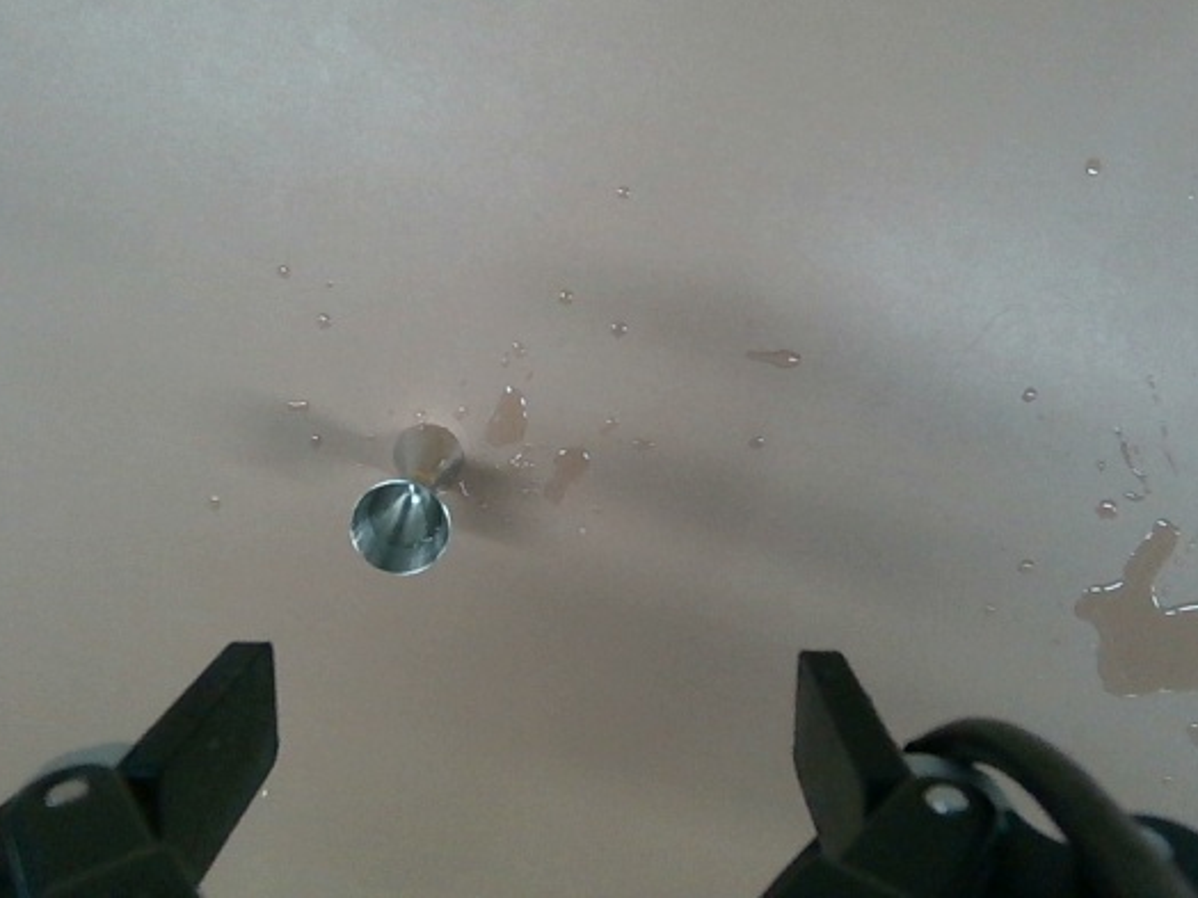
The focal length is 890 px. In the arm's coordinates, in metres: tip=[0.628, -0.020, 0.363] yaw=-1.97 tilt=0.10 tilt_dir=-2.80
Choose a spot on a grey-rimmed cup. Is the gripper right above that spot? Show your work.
Grey-rimmed cup: at (401, 522)
Spot straight below the gripper: (533, 365)
Gap right in the image ≈ -0.066 m
Gap up in the image ≈ -0.057 m
Image right, in the arm's axes = (cos(yaw), sin(yaw)) = (cos(-1.97), sin(-1.97)) = (-0.389, -0.921)
Image up, in the arm's axes = (-sin(yaw), cos(yaw)) = (0.921, -0.389)
Move = gap right × image right + gap up × image up = -0.066 × (-0.389, -0.921) + (-0.057) × (0.921, -0.389) = (-0.027, 0.083) m
New position = tip + move = (0.628, -0.020) + (-0.027, 0.083) = (0.601, 0.063) m
Length of the move = √((-0.027)² + 0.083²) = 0.087 m
Lined up (within 0.02 m)? 0.087 ≥ 0.02, so no
